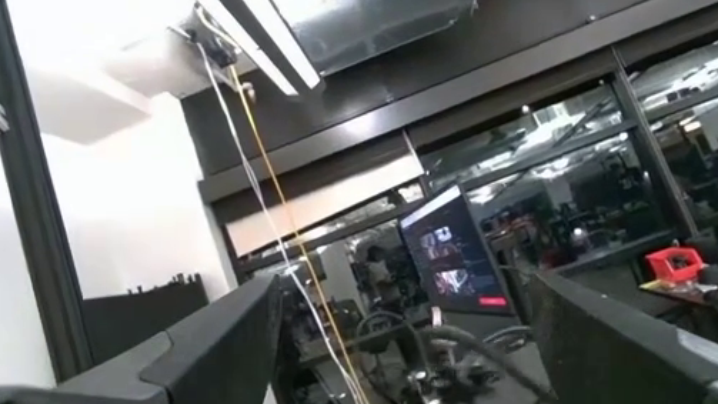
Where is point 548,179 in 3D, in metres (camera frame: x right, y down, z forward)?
(1.528, -0.183, 3.696)

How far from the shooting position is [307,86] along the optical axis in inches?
93.21

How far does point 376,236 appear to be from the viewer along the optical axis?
3621 mm

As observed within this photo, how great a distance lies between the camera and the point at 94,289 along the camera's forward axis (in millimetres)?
3041

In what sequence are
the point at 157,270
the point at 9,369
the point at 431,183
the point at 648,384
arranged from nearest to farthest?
1. the point at 648,384
2. the point at 9,369
3. the point at 157,270
4. the point at 431,183

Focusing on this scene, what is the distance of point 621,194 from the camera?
3606mm

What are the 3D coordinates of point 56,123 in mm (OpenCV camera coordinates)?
(-2119, -549, 3250)

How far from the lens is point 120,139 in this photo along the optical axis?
350.1 cm

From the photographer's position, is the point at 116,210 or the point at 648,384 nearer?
the point at 648,384

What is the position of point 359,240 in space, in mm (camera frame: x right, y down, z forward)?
(1, 303, 3629)

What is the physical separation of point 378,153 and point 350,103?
1.467 ft

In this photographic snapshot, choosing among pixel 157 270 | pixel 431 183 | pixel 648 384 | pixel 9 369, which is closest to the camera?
pixel 648 384

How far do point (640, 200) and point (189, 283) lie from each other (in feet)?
11.516

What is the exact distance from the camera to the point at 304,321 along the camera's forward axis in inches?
141.95

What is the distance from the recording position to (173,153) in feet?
11.638

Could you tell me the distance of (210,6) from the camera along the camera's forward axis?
5.109ft

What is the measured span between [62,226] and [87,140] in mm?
3481

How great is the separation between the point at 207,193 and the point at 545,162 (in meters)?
2.697

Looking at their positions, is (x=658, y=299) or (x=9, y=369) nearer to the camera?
(x=9, y=369)

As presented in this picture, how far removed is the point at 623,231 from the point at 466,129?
4.878 ft

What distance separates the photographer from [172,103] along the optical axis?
143.11 inches

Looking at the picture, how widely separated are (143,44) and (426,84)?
2041mm

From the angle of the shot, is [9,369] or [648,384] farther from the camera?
[9,369]
